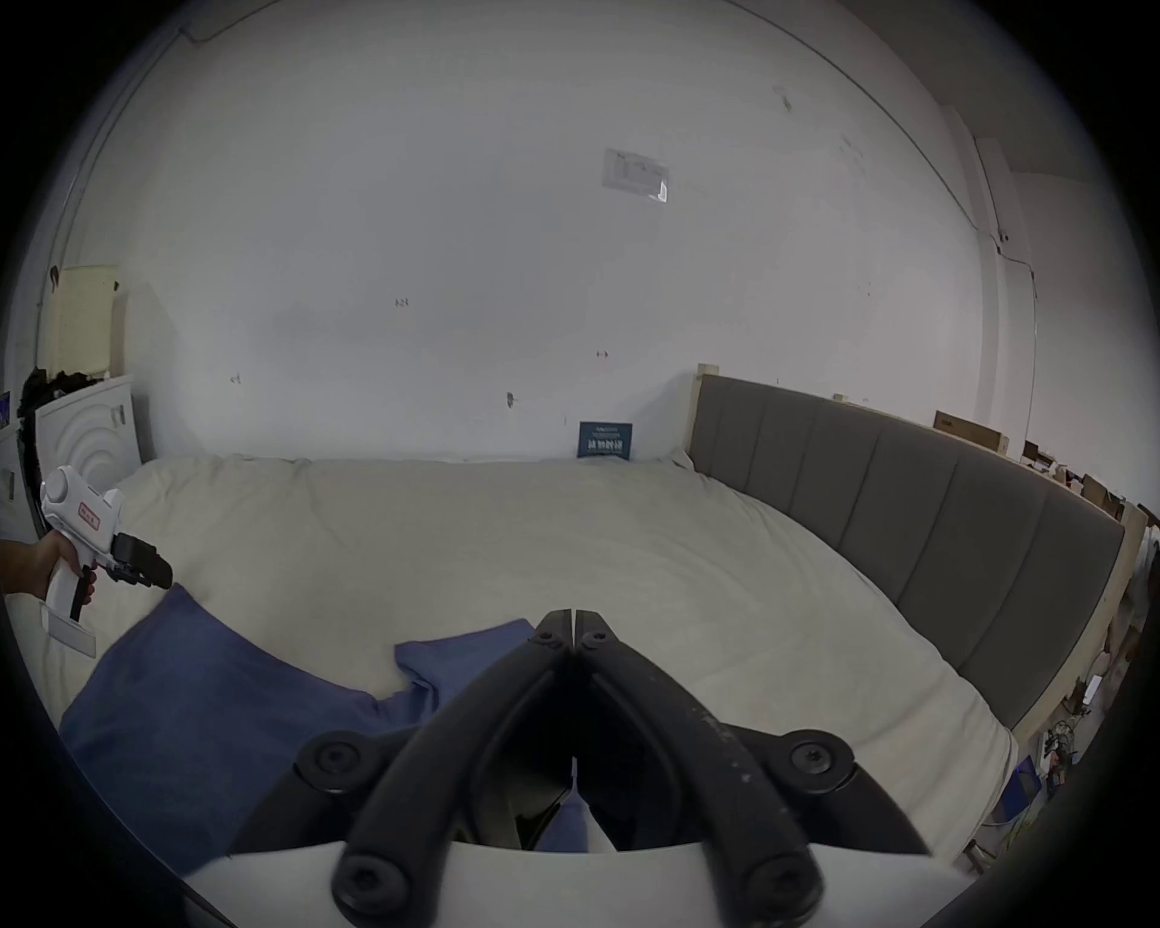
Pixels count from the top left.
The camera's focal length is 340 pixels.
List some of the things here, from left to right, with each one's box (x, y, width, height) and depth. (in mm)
1. beige bed sheet: [10, 457, 1007, 403], 412 mm
2. blue box: [578, 422, 55, 38], 1103 mm

